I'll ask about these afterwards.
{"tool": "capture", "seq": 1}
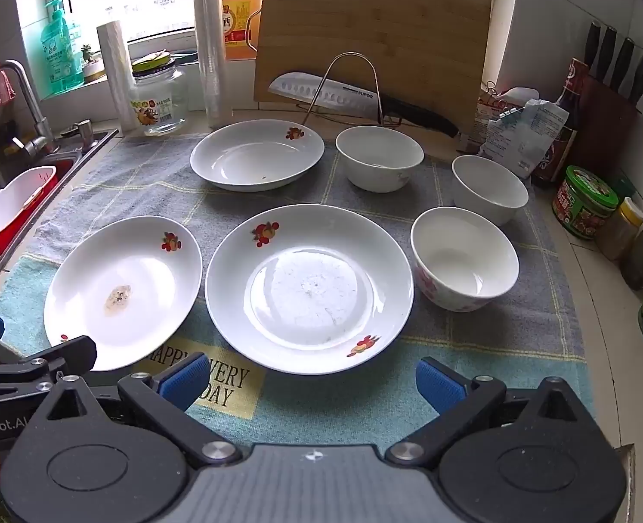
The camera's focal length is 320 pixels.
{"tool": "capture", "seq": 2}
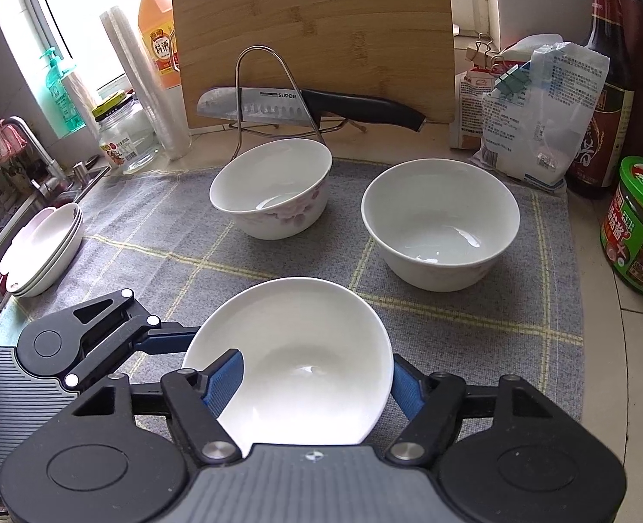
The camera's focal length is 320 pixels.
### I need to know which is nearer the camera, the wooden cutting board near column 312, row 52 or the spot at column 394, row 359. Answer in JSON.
{"estimate": "spot at column 394, row 359"}

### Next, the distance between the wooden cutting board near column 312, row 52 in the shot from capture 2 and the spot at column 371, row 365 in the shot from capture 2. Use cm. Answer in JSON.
{"estimate_cm": 31.4}

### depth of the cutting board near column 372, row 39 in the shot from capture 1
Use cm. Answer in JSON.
{"estimate_cm": 39.6}

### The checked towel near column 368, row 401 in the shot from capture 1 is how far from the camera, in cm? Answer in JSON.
{"estimate_cm": 23.4}

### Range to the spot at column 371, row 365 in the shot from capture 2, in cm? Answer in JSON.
{"estimate_cm": 13.5}

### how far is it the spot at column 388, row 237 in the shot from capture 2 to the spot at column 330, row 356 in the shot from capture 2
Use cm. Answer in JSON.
{"estimate_cm": 11.3}

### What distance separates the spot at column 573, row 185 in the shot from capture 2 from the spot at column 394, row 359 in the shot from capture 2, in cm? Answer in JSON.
{"estimate_cm": 29.6}

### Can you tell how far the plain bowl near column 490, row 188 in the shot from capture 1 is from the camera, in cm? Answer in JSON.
{"estimate_cm": 39.8}

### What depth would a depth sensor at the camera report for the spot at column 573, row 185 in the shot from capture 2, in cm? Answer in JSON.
{"estimate_cm": 25.3}

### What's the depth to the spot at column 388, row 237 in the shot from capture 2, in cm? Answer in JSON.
{"estimate_cm": 23.6}

